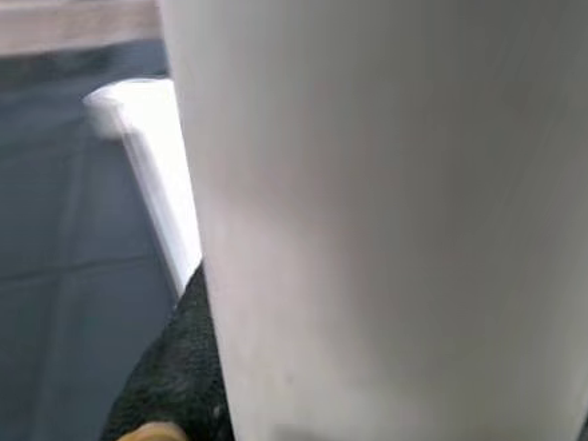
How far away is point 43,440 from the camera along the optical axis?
0.228 meters

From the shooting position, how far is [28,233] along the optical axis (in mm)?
360

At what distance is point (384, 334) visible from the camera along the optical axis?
5.6 centimetres

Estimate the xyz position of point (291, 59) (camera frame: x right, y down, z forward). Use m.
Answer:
(0.000, -0.014, 0.046)

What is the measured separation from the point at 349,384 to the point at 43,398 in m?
0.230

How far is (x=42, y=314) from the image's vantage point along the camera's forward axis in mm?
294

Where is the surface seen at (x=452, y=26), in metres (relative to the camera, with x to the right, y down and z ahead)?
(0.013, -0.015, 0.042)

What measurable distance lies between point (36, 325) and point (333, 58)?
286 mm

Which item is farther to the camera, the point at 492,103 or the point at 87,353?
the point at 87,353

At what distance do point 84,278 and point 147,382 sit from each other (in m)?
0.275

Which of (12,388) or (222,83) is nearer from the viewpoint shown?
(222,83)

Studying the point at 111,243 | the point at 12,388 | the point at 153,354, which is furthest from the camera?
the point at 111,243

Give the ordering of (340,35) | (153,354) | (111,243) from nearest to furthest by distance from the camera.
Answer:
(340,35) < (153,354) < (111,243)

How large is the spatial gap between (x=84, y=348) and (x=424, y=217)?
25.7 cm

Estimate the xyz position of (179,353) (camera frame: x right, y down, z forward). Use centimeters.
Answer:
(-1.3, 1.5, 6.3)

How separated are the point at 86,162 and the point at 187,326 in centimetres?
40.3

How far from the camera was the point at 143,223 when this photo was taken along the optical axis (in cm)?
35.9

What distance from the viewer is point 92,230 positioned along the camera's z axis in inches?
14.07

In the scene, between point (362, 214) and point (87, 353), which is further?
point (87, 353)

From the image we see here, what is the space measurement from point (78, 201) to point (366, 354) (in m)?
0.369

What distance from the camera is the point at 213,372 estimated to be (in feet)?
0.201

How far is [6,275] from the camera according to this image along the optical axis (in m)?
0.324

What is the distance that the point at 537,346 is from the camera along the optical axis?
5.6cm
